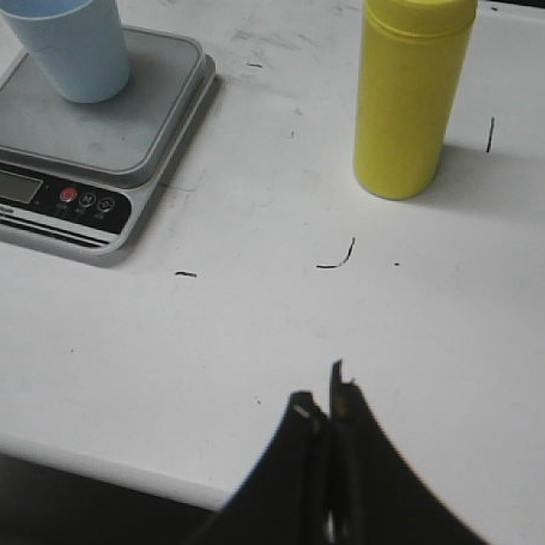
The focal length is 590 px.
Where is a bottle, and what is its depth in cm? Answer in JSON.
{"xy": [413, 38], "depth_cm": 31.7}
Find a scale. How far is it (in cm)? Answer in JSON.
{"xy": [58, 174], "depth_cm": 43.0}
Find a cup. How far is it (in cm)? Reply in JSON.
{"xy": [73, 38], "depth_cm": 38.1}
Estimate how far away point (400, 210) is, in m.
0.436
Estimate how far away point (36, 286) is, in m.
0.407
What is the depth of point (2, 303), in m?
0.401
